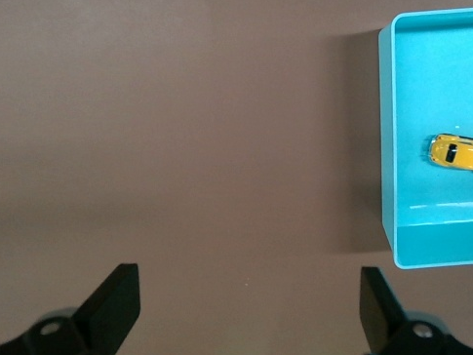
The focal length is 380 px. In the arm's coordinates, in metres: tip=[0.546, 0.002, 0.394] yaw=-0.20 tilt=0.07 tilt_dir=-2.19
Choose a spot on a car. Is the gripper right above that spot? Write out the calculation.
Car: pixel (454, 151)
Spot straight below the gripper: (276, 126)
Gap right in the image ≈ 0.250 m
Gap up in the image ≈ -0.032 m
Image right, in the arm's axes = (cos(yaw), sin(yaw)) = (cos(-0.20), sin(-0.20)) = (0.980, -0.199)
Image up, in the arm's axes = (-sin(yaw), cos(yaw)) = (0.199, 0.980)
Move = gap right × image right + gap up × image up = 0.250 × (0.980, -0.199) + (-0.032) × (0.199, 0.980) = (0.239, -0.081) m
New position = tip + move = (0.546, 0.002) + (0.239, -0.081) = (0.785, -0.079) m
Length of the move = √(0.239² + (-0.081)²) = 0.252 m
Lined up (within 0.02 m)? 0.252 ≥ 0.02, so no
